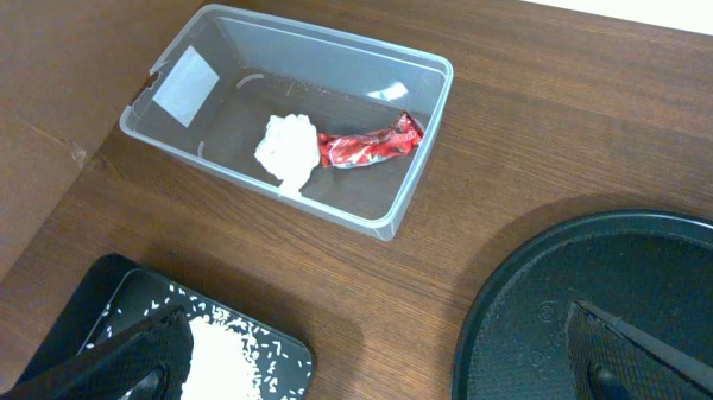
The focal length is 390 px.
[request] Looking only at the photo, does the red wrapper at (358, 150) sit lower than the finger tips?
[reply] No.
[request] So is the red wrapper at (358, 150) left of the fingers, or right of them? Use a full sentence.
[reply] To grasp the red wrapper at (358, 150), the jaws have to slide left.
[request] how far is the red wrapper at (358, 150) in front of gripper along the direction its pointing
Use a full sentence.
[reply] Only counting the approach direction, the red wrapper at (358, 150) is forward of the fingertip plane by 33.6 cm.
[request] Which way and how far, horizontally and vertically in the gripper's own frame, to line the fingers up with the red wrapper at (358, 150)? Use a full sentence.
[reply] The alignment correction needed for the red wrapper at (358, 150) in the gripper frame is 2.6 cm left and 8.0 cm down.
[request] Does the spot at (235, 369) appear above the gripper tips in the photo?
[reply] No.
